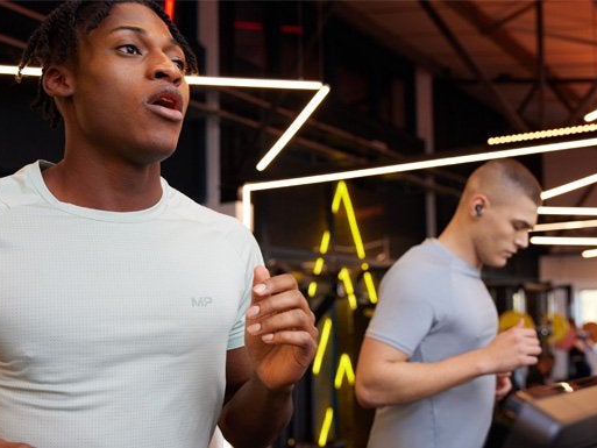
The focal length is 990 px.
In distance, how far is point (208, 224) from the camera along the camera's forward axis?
1476 mm

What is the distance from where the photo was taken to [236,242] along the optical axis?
58.0 inches

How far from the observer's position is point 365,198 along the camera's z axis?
10892mm

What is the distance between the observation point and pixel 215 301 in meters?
1.37

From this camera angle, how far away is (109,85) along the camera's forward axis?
4.48 ft

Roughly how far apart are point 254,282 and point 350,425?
810 cm

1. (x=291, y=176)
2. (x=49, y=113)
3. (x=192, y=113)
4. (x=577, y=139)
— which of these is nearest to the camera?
(x=49, y=113)

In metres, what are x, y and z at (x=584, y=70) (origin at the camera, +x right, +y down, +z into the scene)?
(3.26, -1.75, 11.22)

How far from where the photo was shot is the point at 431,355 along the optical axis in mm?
2439

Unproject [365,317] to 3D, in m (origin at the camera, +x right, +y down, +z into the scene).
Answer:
(0.49, 0.68, 7.16)

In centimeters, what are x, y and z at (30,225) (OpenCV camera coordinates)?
(-36, 0, 133)

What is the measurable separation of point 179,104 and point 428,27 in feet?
31.6

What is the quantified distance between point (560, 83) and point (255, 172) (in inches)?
189

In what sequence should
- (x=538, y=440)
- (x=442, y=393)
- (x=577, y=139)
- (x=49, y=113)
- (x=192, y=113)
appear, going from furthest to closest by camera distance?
(x=192, y=113) > (x=577, y=139) > (x=442, y=393) > (x=49, y=113) > (x=538, y=440)

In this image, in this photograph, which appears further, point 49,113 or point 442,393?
point 442,393

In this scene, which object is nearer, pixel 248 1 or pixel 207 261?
pixel 207 261

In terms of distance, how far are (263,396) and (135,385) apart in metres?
0.20

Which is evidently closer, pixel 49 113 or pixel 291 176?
pixel 49 113

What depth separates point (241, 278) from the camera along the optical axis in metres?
1.45

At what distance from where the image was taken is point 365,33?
11017mm

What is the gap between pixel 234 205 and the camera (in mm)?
7755

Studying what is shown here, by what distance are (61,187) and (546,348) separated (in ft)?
37.6

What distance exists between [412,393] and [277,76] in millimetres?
7052
